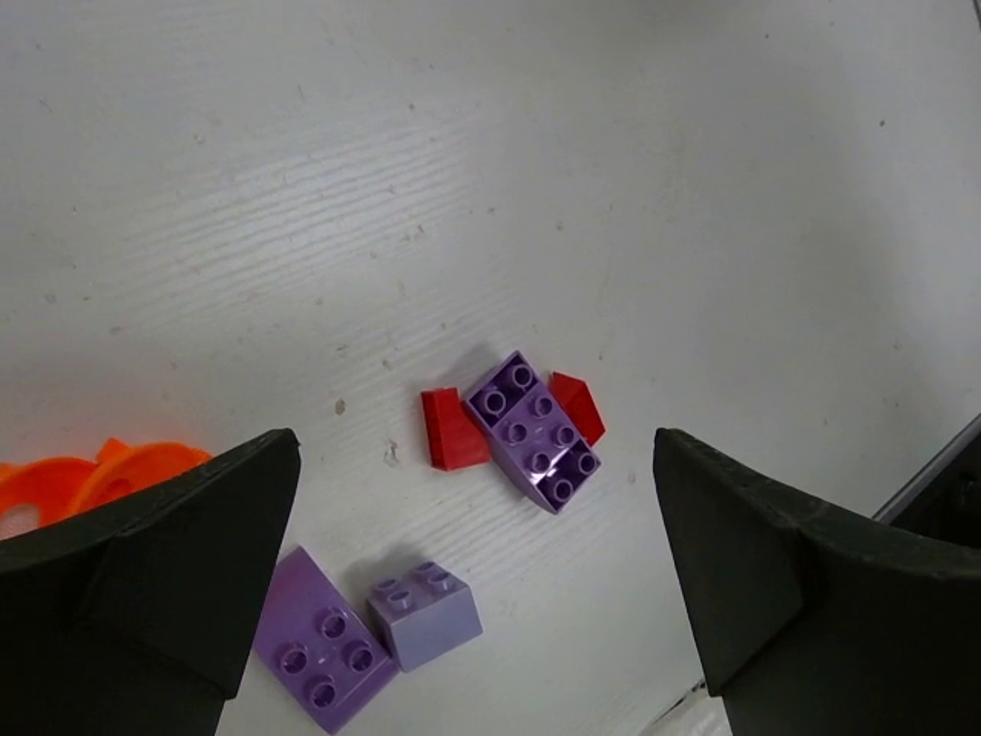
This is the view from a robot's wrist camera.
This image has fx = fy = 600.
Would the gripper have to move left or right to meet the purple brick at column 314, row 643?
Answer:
To reach the purple brick at column 314, row 643, the hand has to go left.
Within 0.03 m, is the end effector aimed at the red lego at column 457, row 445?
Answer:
no
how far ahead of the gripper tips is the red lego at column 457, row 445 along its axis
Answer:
The along-axis distance from the fingertips to the red lego at column 457, row 445 works out to 0.045 m.
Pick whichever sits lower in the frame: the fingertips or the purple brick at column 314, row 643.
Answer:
In the frame, the purple brick at column 314, row 643 appears lower than the fingertips.
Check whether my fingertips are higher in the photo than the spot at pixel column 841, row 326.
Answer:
No.
